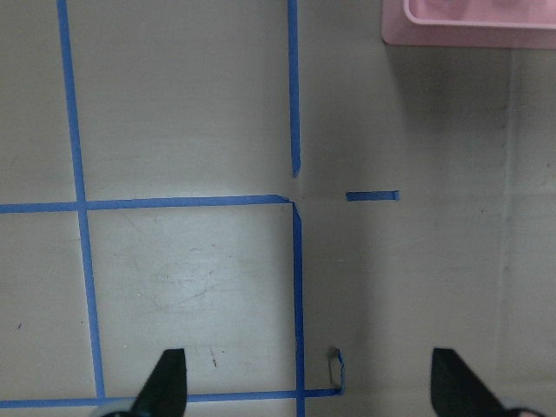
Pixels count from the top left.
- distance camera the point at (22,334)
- It's 46.8 centimetres away.
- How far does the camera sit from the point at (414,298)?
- The camera is 47.6 centimetres from the point at (414,298).
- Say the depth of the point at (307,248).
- Looks like 46.4 centimetres.
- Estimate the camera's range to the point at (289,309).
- Around 47.4 centimetres.
